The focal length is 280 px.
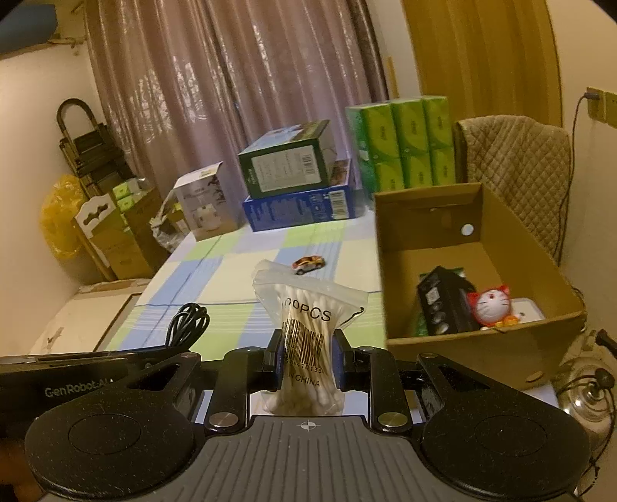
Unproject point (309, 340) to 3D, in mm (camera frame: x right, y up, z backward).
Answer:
(1, -34, -134)

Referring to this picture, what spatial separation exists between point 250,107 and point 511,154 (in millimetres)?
1377

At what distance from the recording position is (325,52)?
122.7cm

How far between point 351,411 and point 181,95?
1867 mm

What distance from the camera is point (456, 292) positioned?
301 mm

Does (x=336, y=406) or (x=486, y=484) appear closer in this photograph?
(x=486, y=484)

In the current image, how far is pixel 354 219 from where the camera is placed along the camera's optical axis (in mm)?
699

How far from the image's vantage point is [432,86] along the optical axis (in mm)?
620

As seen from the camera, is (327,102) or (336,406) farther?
(327,102)

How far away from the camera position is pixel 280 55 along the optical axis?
127.7 centimetres

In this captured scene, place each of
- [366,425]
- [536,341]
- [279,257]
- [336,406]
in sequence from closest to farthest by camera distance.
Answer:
[366,425] → [336,406] → [536,341] → [279,257]

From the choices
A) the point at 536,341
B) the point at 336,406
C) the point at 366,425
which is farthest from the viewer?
the point at 536,341

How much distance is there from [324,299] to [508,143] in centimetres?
81.9

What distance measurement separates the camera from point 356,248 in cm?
59.9

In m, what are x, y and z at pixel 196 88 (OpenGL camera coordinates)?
(-0.669, 1.081, -1.404)

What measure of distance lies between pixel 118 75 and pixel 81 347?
1.743m

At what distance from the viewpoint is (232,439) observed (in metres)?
0.051

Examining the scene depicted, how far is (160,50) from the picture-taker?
4.051ft

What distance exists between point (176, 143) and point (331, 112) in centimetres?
101.3

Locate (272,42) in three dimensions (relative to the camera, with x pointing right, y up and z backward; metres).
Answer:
(-0.192, 1.238, -1.224)

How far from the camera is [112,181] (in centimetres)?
165.9

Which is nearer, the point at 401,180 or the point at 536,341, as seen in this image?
the point at 536,341

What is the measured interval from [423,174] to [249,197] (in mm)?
450
